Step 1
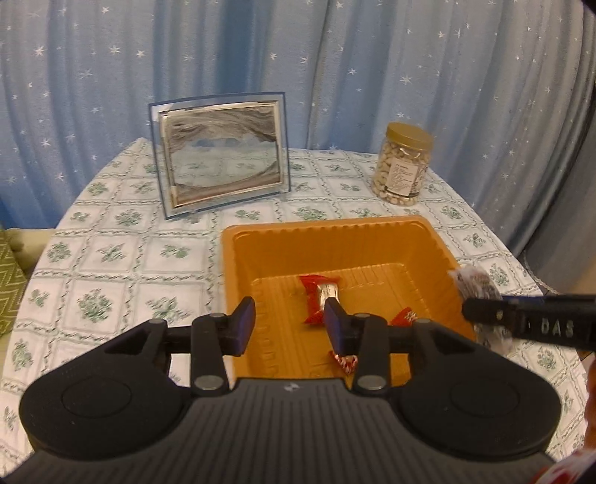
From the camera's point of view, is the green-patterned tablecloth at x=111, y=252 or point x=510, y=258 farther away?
point x=510, y=258
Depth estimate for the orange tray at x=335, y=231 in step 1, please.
32.4cm
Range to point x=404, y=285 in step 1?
34.6cm
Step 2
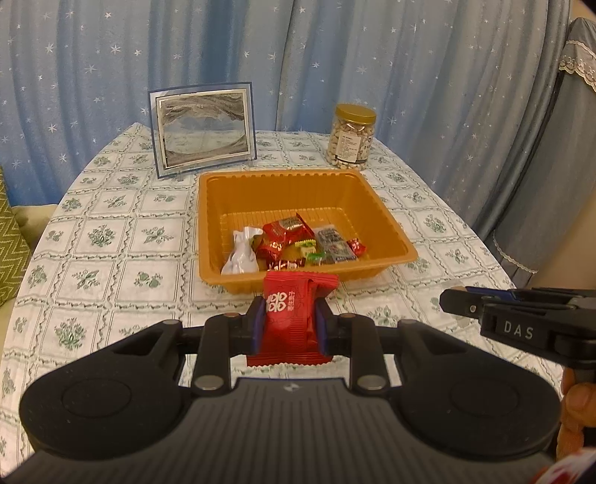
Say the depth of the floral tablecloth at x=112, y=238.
36.5cm
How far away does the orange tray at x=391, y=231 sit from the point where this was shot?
37.5cm
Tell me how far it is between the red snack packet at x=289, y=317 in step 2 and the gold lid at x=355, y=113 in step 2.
52.7cm
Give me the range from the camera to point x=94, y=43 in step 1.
40.0cm
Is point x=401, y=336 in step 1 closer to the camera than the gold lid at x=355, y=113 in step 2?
yes
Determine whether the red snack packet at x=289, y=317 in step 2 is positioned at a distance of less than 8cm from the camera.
no
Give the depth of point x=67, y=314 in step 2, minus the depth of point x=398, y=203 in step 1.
-24.0cm
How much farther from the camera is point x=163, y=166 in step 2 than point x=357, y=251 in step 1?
13.3cm
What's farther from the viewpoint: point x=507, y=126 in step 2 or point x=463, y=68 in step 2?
point x=507, y=126 in step 2
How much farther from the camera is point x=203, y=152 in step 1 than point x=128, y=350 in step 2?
30.8cm
